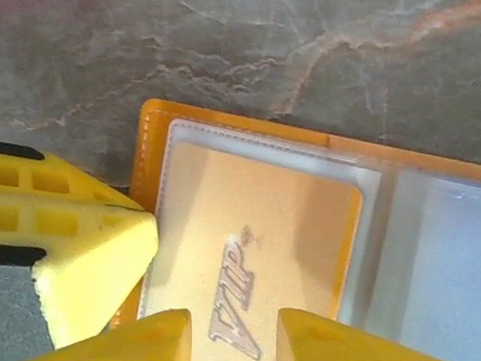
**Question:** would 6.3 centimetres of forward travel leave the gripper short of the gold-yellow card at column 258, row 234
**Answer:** No

